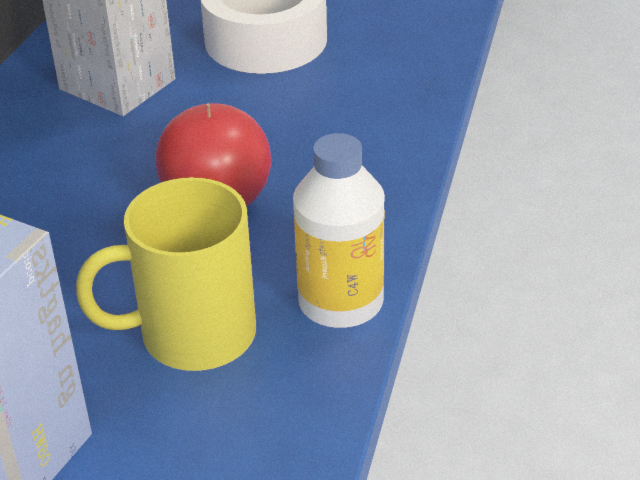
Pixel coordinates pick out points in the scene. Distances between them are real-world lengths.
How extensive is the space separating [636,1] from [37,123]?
2021mm

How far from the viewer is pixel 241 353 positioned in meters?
0.836

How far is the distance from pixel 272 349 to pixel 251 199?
0.133m

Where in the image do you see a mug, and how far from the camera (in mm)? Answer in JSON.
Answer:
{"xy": [183, 288], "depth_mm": 780}

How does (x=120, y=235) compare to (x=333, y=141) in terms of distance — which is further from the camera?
(x=120, y=235)

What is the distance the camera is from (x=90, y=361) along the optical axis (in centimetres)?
83.6

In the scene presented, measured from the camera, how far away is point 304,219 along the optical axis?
805mm

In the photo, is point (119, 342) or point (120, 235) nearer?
point (119, 342)

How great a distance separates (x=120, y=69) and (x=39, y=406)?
37.5 cm

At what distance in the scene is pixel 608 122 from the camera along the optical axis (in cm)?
245.1

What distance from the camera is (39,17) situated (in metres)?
1.151

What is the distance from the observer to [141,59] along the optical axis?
3.406ft

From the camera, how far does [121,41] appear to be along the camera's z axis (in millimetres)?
1009

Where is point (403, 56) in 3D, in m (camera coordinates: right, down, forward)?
(0.072, -0.158, 1.105)

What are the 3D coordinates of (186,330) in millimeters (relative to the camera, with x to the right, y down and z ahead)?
(-84, 57, 803)

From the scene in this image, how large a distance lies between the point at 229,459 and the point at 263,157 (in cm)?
24.1

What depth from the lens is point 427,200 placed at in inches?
37.54

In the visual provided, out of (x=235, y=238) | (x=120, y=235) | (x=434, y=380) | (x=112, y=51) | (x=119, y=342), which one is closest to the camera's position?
(x=235, y=238)
